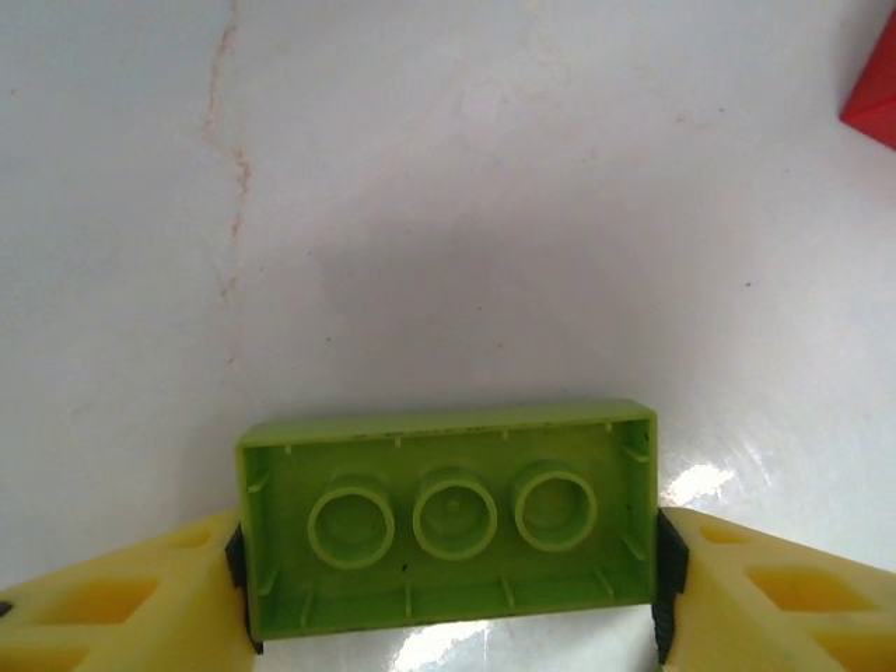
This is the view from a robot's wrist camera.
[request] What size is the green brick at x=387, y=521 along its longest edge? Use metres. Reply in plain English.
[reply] The real-world length of the green brick at x=387, y=521 comes to approximately 0.063m.
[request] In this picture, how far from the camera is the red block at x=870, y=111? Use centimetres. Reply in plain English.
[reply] The distance between the lens and the red block at x=870, y=111 is 9.1cm.
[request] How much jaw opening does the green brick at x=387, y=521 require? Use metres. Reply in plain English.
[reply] The width of the green brick at x=387, y=521 is 0.032m.
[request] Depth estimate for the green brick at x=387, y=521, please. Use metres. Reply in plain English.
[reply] The green brick at x=387, y=521 is at a depth of 0.082m.
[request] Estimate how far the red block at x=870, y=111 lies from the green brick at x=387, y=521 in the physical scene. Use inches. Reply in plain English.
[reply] The vector from the green brick at x=387, y=521 to the red block at x=870, y=111 has a length of 4.1in.
